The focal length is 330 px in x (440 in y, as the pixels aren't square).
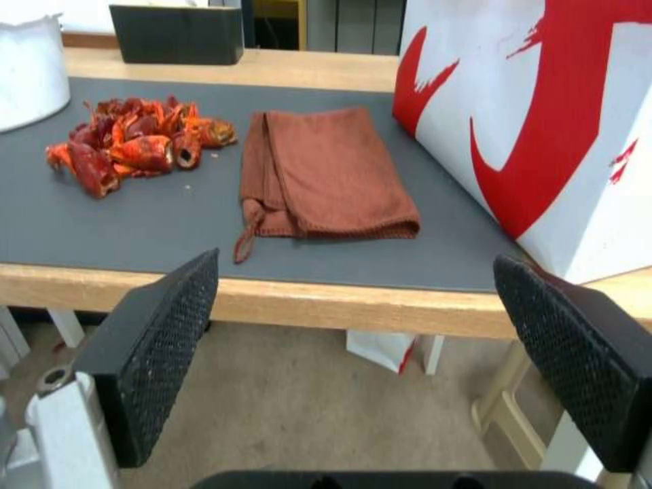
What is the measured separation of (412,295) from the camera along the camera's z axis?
0.233m

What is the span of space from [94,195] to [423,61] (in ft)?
1.170

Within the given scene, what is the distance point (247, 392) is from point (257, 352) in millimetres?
118

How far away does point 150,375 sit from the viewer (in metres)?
0.077

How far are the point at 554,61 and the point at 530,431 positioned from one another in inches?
33.38

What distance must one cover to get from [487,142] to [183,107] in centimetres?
33.7

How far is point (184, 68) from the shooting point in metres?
0.642

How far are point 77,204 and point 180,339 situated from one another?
11.01 inches

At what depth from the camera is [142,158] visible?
1.046ft

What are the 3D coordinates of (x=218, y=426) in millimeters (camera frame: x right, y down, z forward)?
(-321, 406, 985)

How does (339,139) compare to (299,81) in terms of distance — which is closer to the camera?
(339,139)

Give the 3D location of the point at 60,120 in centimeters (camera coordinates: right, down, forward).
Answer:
(-35.2, -12.4, 43.7)

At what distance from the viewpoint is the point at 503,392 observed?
2.917 ft

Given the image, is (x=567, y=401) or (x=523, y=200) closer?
(x=567, y=401)

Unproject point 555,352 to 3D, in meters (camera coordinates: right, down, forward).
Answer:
(0.065, 0.023, 0.093)

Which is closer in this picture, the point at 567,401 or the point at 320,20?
the point at 567,401

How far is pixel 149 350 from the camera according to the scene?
0.076 metres

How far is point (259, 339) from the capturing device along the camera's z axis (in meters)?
1.173

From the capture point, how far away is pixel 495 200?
0.289 metres

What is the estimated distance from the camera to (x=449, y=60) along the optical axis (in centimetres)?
33.3

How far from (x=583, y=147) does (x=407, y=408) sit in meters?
0.898

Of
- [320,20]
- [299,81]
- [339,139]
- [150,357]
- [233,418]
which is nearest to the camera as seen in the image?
[150,357]

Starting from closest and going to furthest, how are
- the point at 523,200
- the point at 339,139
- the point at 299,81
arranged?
1. the point at 523,200
2. the point at 339,139
3. the point at 299,81
